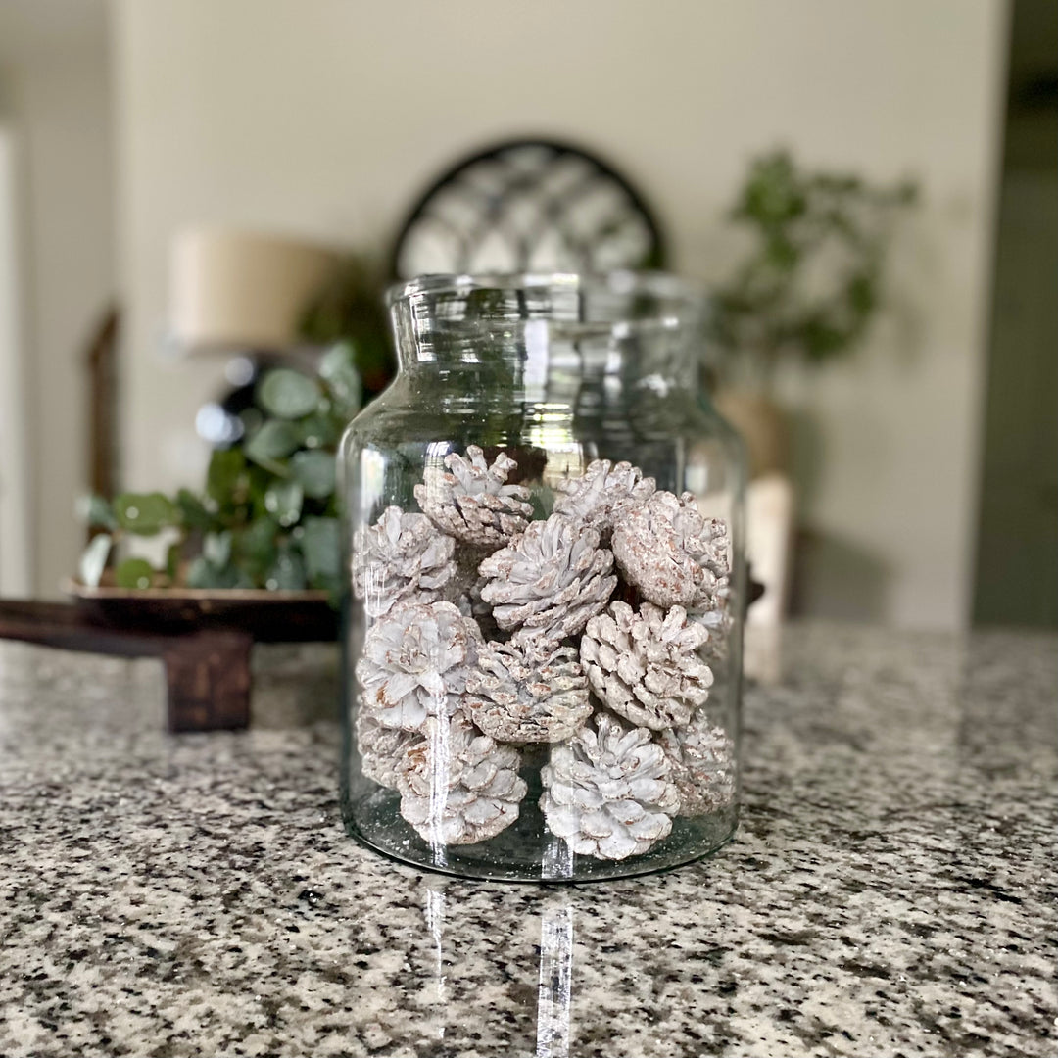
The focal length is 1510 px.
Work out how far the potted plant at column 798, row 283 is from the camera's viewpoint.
The depth is 290.4 cm.

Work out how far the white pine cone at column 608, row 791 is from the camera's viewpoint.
The depth is 60.9 cm.

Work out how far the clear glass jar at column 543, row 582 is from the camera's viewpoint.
The depth is 60.7 cm.

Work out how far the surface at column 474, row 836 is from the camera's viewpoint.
The depth is 62.5 cm.

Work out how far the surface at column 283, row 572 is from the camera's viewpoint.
The depth is 93.3 cm.

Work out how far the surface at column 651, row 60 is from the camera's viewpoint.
The depth is 300.6 cm.

